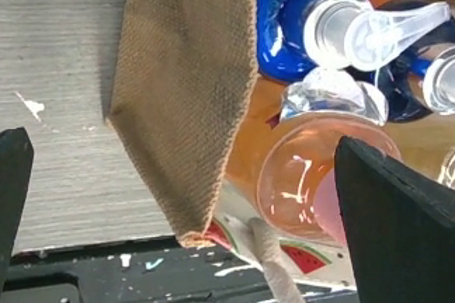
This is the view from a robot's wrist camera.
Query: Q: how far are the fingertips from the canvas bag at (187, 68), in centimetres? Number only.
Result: 10.6
